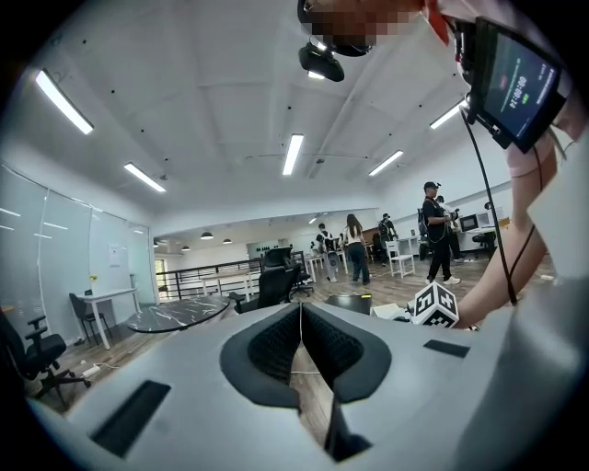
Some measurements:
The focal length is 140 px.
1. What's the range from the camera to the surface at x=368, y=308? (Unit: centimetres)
about 91.4 centimetres
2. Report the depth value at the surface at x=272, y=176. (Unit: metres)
about 4.183 metres
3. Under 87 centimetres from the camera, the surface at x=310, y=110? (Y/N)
N
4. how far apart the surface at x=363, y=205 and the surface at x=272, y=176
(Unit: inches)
about 132.5 inches
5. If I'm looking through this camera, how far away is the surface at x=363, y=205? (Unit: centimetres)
about 483.7 centimetres
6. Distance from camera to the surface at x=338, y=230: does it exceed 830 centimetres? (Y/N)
N
